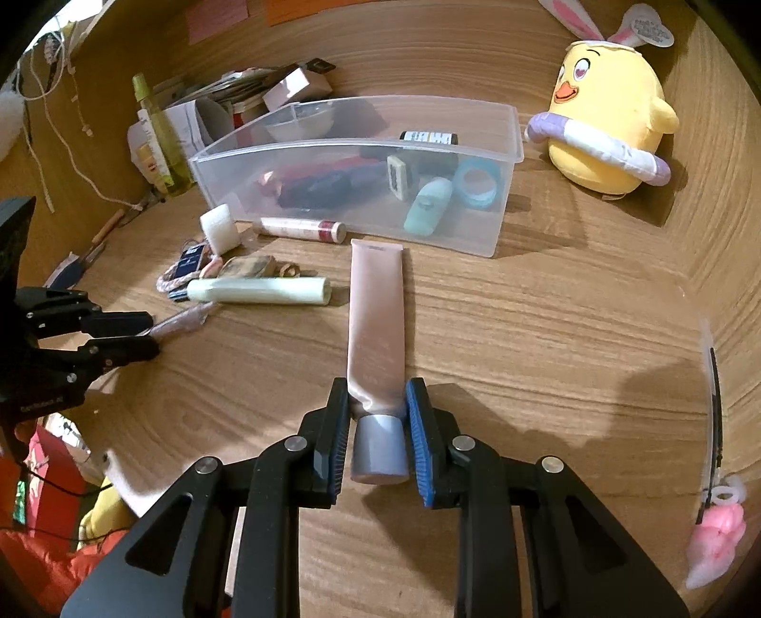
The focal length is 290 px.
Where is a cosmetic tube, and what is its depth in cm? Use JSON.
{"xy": [376, 297], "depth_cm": 15.1}
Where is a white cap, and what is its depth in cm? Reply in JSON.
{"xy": [379, 460], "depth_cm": 9.3}
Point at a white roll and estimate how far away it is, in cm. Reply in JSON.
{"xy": [218, 224], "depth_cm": 19.5}
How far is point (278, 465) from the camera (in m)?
0.067
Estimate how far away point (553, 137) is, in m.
0.191
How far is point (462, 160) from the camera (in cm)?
13.3
